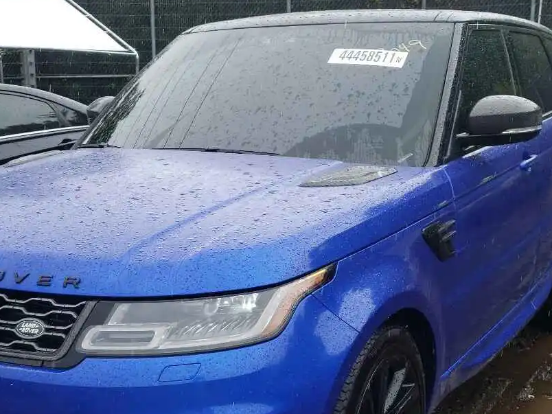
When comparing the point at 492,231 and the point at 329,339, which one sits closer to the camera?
the point at 329,339

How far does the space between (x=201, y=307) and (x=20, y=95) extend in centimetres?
523

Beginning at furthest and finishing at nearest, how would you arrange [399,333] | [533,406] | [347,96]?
1. [533,406]
2. [347,96]
3. [399,333]

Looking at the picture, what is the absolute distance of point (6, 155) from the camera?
21.4 ft

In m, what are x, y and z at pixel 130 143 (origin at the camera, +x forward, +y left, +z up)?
(3.65, 0.63, 0.27)

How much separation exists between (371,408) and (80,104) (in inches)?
213

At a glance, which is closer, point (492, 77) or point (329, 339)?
point (329, 339)

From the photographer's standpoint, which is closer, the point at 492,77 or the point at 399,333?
the point at 399,333

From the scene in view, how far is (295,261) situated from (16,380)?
0.80 m

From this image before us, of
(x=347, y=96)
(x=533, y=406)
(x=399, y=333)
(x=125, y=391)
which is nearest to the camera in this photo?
(x=125, y=391)

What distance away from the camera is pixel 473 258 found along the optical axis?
328 centimetres

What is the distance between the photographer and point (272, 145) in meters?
3.32

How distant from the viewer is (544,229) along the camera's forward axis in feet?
14.1

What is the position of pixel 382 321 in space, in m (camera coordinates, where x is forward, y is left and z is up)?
(2.54, -0.33, -0.35)

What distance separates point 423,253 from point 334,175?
1.35 feet

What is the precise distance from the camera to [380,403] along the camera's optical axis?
264 cm

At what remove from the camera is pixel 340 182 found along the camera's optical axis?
2841mm

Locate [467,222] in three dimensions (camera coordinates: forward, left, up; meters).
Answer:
(3.22, -0.73, -0.06)

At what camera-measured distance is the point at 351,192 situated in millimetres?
2723

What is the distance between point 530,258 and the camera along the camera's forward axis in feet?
13.4

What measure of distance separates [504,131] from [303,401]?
1.51m

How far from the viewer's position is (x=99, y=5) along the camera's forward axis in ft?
49.1

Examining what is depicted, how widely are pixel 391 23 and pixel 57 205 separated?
1763mm
